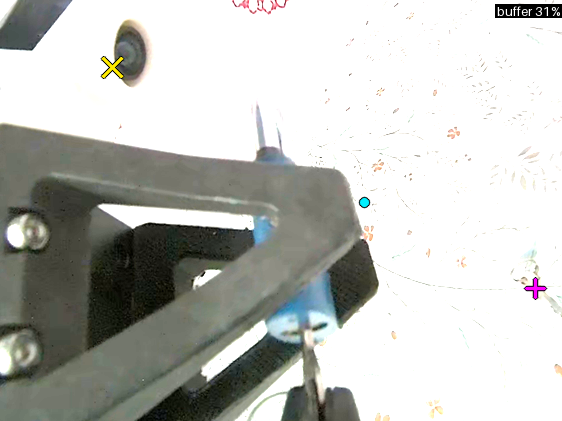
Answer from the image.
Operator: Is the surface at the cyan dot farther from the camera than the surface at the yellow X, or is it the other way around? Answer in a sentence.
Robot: Of the surface at the cyan dot and the surface at the yellow X, the one farther from the camera is the surface at the cyan dot.
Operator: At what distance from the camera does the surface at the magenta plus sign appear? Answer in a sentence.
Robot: The depth of the surface at the magenta plus sign is 30.9 cm.
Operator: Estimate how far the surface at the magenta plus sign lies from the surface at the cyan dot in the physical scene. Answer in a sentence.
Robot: The segment joining the surface at the cyan dot and the surface at the magenta plus sign has a length of 19.8 cm.
